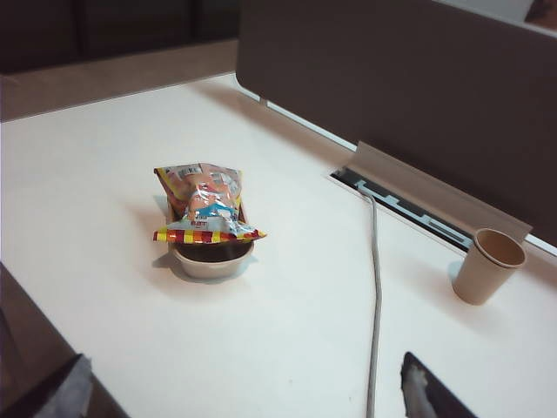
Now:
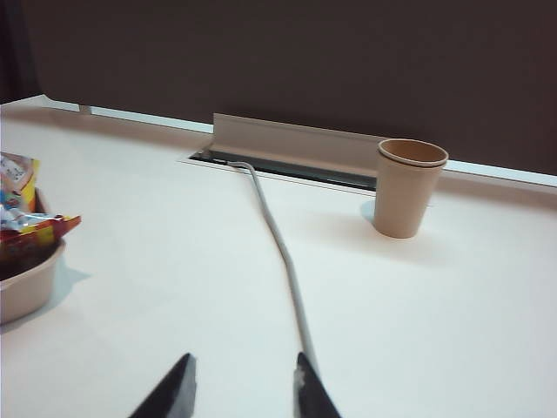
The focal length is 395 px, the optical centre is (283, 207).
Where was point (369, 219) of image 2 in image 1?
[452, 278]
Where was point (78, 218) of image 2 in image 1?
[266, 234]
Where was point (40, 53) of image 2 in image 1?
[244, 52]
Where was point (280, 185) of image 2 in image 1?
[392, 223]
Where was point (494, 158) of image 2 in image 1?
out of view
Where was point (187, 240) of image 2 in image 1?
[316, 253]
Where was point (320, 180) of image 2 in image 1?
[424, 227]
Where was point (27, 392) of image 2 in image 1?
[223, 325]
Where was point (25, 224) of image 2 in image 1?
[239, 232]
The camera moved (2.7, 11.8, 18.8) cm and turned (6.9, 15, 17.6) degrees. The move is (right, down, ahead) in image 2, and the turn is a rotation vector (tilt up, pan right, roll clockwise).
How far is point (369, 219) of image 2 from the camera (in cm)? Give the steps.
Match in image 1: (452, 278)
Lens distortion: small
Corrected for the turn = (452, 278) rotated by (-6.9, -15, -17.6) degrees = (363, 284)
Shift in y = 284 - 219 = 65 px
Pixels from centre = 284 - 207 = 77 px
Depth = (focal length * move down - pixels from centre * move ahead) / shift = (395 * 11.8 - 77 * 18.8) / 65 = (4661 - 1447.6) / 65 = 3213.4 / 65 = 49.4 cm
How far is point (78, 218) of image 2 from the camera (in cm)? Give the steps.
Match in image 1: (266, 234)
Lens distortion: small
Corrected for the turn = (266, 234) rotated by (-6.9, -15, -17.6) degrees = (176, 305)
Shift in x = 176 - 78 = 98 px
Pixels from centre = 176 - 283 = -107 px
Depth = (focal length * move right - pixels from centre * move ahead) / shift = (395 * 2.7 - (-107) * 18.8) / 98 = (1066.5 - (-2011.6)) / 98 = 3078.1 / 98 = 31.4 cm
